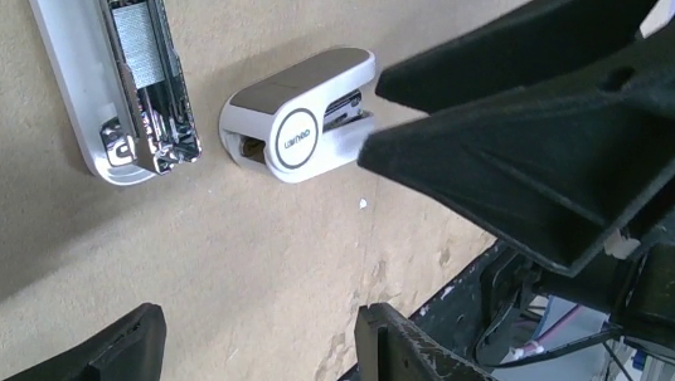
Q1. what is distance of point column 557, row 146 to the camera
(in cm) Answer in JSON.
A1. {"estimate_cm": 17}

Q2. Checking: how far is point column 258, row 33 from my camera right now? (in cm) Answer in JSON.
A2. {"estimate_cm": 20}

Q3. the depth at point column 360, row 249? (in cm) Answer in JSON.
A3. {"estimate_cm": 28}

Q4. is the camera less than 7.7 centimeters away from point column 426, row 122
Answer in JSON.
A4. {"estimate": false}

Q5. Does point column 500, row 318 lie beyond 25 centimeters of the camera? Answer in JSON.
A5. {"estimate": true}

